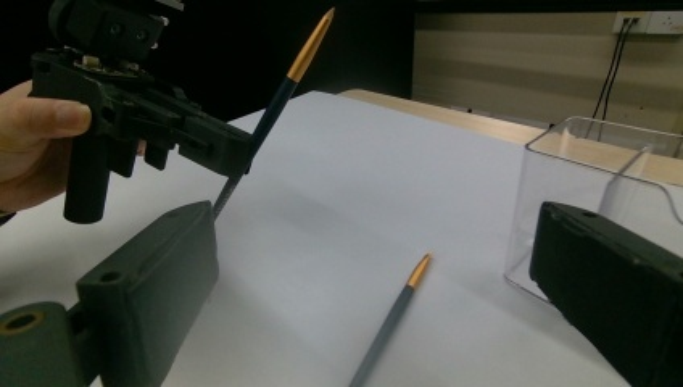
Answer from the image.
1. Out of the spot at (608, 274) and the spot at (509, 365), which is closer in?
The spot at (608, 274)
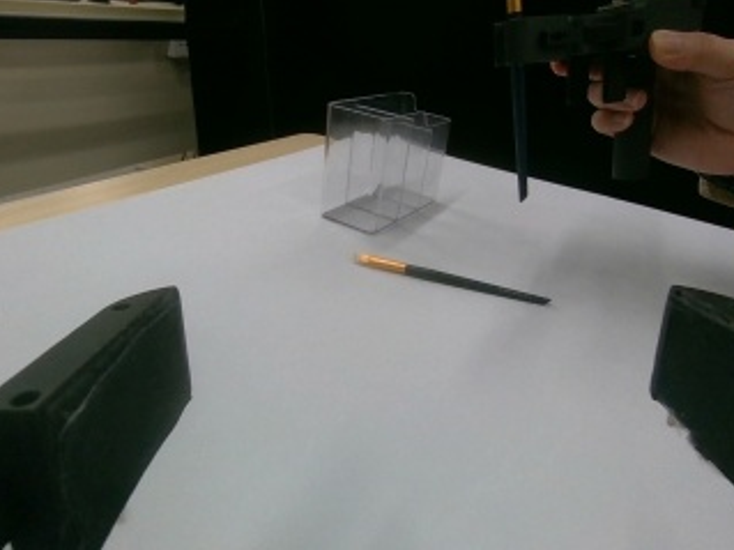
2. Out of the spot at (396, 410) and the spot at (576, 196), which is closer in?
The spot at (396, 410)
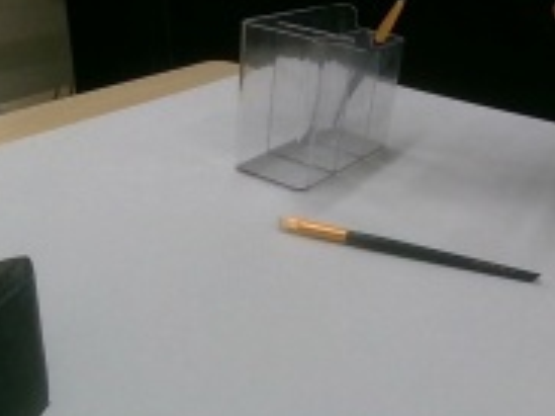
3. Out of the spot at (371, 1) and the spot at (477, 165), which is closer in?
The spot at (477, 165)
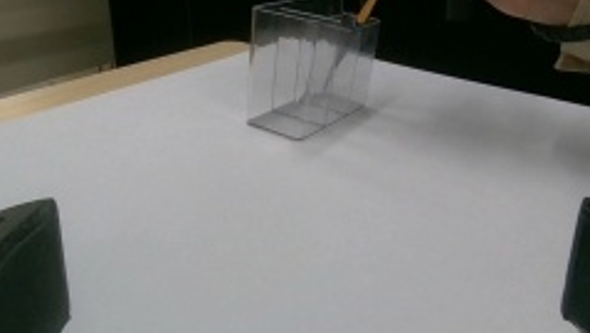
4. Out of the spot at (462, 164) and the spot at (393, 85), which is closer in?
The spot at (462, 164)
